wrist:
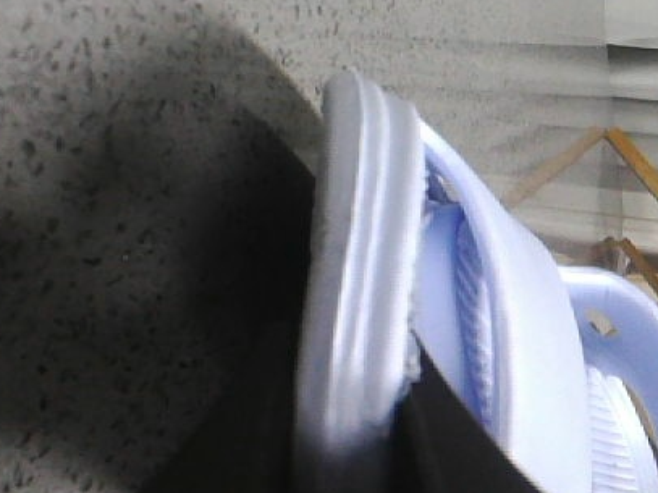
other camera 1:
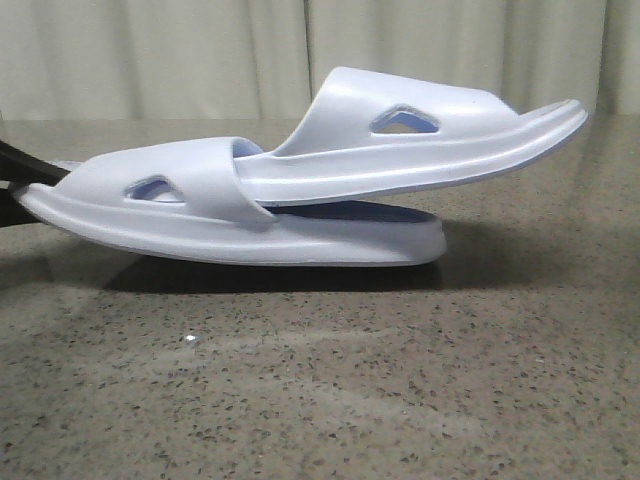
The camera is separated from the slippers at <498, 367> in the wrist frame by 136 mm.
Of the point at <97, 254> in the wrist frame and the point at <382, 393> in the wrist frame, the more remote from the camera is the point at <97, 254> in the wrist frame.
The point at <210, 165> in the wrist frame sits 165 mm from the camera.
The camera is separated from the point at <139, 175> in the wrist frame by 144 mm.
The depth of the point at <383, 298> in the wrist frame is 96 mm.
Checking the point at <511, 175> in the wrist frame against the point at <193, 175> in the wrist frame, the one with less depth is the point at <193, 175> in the wrist frame.
